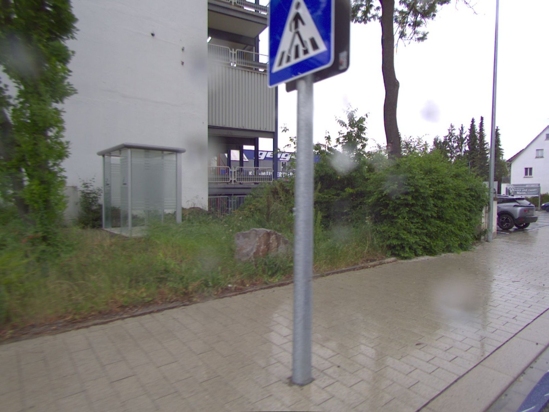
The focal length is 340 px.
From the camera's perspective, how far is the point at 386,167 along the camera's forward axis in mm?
8773

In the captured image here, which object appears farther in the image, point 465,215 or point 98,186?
point 98,186

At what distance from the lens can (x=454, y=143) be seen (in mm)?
63550

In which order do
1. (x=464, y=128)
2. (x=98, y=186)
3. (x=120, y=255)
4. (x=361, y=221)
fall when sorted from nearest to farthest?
(x=120, y=255), (x=361, y=221), (x=98, y=186), (x=464, y=128)

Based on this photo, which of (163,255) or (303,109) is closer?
(303,109)

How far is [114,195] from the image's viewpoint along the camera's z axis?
1170 centimetres

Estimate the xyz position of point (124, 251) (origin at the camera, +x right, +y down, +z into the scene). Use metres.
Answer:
(-2.90, 0.84, 6.70)

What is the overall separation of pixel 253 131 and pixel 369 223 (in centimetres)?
1214

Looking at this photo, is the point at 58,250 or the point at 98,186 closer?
the point at 58,250

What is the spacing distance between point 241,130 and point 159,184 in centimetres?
978

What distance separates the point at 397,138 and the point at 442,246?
5.34 meters

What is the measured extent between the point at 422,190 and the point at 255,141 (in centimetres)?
1473

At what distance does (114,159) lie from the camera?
11.9m

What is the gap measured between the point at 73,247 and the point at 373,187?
22.5 feet

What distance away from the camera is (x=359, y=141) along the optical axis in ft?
31.8

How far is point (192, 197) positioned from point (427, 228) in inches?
357

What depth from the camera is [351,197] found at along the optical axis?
10.1 m

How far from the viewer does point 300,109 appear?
2663 mm

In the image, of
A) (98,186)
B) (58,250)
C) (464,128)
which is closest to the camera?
(58,250)

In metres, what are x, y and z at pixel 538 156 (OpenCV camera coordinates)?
(40.81, -7.30, 51.12)

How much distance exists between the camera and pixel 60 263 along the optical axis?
4906 mm

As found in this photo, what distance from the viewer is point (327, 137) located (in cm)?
1026

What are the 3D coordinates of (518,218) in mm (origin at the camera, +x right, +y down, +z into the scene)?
(11154, 540, 15201)
